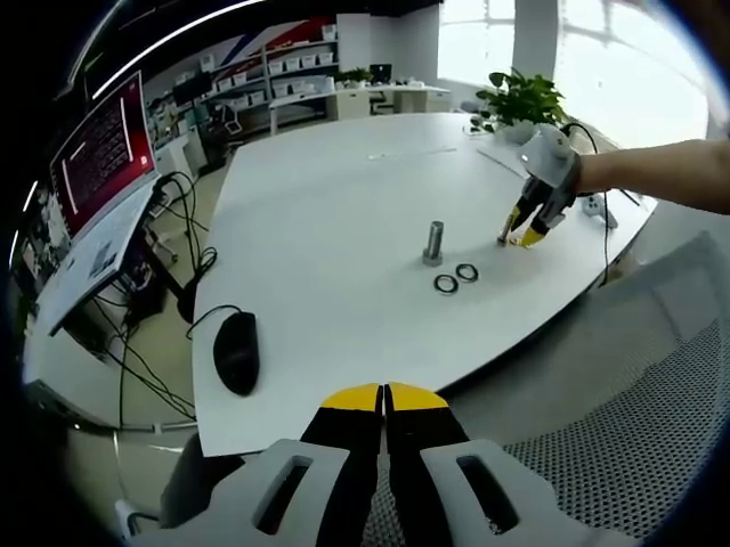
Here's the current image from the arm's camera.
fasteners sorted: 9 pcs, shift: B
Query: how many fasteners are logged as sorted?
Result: 9 pcs
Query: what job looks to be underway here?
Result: picking up or placing small hardware with a gripper
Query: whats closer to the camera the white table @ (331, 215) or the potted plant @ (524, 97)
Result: The white table
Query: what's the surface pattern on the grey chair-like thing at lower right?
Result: mesh, full of small holes
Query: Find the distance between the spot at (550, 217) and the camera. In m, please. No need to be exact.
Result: 0.29 m
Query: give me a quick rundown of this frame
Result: A fisheye view of a white table in an office-like room, with a bolt, two rings and a black mouse on it, a gripper in front and an arm working a second gripper at the right.
